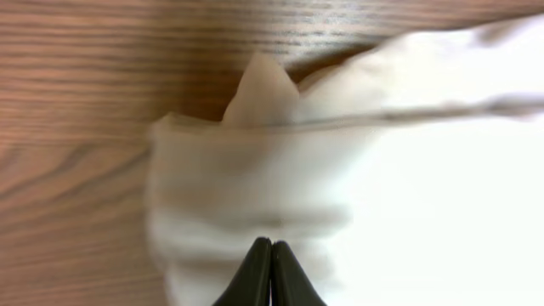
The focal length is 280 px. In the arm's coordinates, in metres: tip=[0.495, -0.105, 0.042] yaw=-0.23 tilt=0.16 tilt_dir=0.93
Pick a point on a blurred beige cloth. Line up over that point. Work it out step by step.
Blurred beige cloth: at (254, 170)
Where the gripper would land: (266, 197)
Offset right in the image ≈ -0.005 m
Offset up in the image ≈ 0.014 m
Image right, in the arm's axes = (cos(yaw), sin(yaw)) = (cos(-0.23), sin(-0.23)) = (0.974, -0.228)
Image up, in the arm's axes = (-sin(yaw), cos(yaw)) = (0.228, 0.974)
Move = offset right * image right + offset up * image up = -0.005 * (0.974, -0.228) + 0.014 * (0.228, 0.974) = (-0.002, 0.015) m
Target = tip + move = (0.495, -0.105) + (-0.002, 0.015) = (0.493, -0.090) m
Length of the move = sqrt((-0.002)^2 + 0.015^2) = 0.015 m
Lined up to begin with (within 0.02 m)? 0.015 < 0.02, so yes
